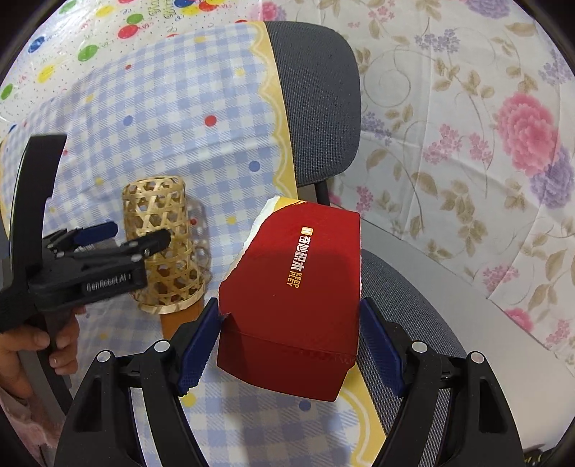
estimated 3D distance, the grey chair seen at column 320, row 108 to the red cardboard box seen at column 298, row 280:
9.5 inches
depth to the grey chair seen at column 320, row 108:
10.0 inches
far object the red cardboard box seen at column 298, row 280 vs point column 184, row 358:
the red cardboard box seen at column 298, row 280
point column 347, row 149 behind point column 130, row 247 (depth):
6.5 inches
point column 461, row 277 depth estimate:
12.1 inches
point column 428, row 165 camera distance:
11.6 inches
